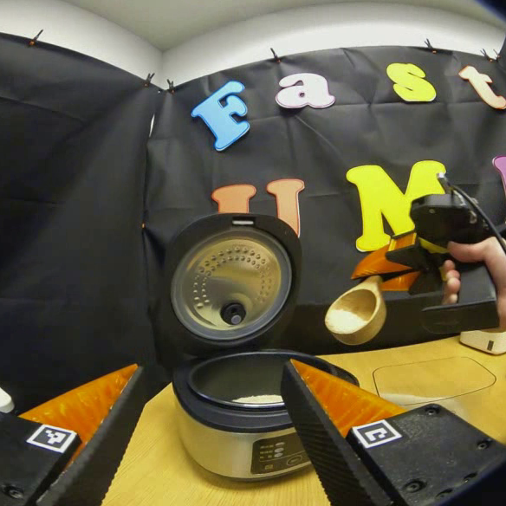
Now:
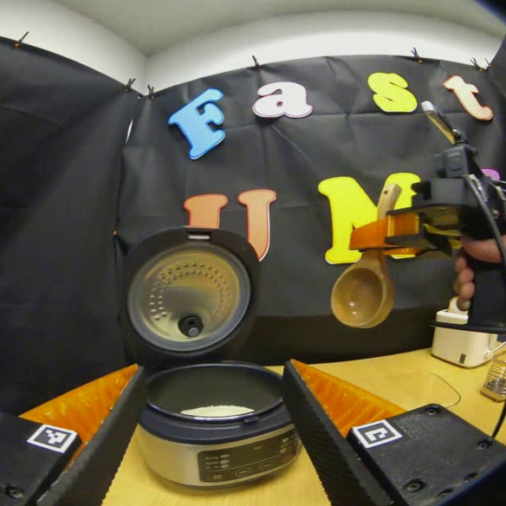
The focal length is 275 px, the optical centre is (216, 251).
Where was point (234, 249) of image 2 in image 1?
[277, 235]
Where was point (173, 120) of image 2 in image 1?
[196, 112]
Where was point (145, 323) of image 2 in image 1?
[188, 312]
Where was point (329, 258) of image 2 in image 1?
[360, 246]
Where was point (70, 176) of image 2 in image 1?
[96, 170]
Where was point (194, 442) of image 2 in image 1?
[247, 430]
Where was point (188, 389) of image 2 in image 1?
[234, 377]
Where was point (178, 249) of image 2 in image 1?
[221, 235]
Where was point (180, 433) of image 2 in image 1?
[232, 422]
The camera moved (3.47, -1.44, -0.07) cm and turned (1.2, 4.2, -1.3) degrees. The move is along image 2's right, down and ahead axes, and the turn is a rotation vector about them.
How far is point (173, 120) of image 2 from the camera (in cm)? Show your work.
Same point in image 1: (196, 112)
Lens distortion: too large to triangulate
Depth ≈ 102.5 cm
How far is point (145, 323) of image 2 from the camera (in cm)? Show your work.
Same point in image 1: (188, 312)
Lens distortion: too large to triangulate
Depth ≈ 41.3 cm
